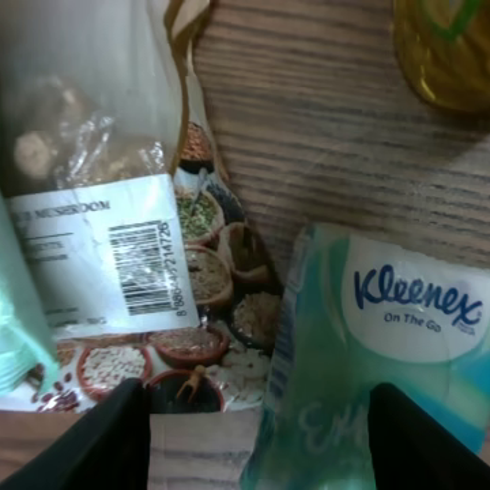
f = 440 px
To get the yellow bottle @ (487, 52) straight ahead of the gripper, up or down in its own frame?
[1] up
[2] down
1
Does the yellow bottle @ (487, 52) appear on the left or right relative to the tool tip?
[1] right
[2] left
1
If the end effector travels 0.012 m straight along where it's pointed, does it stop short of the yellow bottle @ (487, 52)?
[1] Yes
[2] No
1
